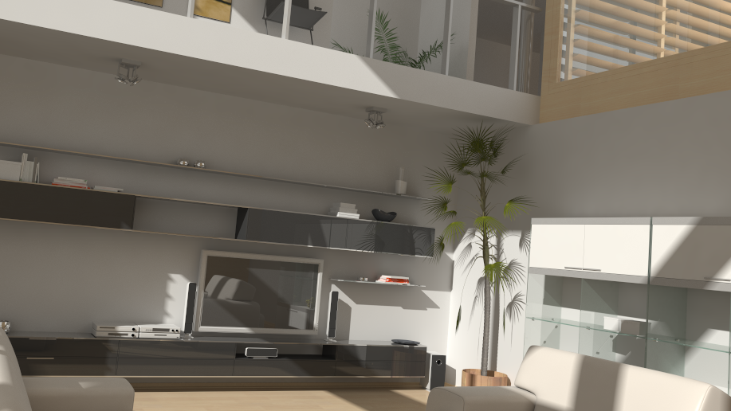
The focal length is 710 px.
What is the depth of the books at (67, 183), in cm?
583.1
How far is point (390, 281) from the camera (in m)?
7.184
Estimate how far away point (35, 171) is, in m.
5.728
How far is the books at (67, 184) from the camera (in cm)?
583.6
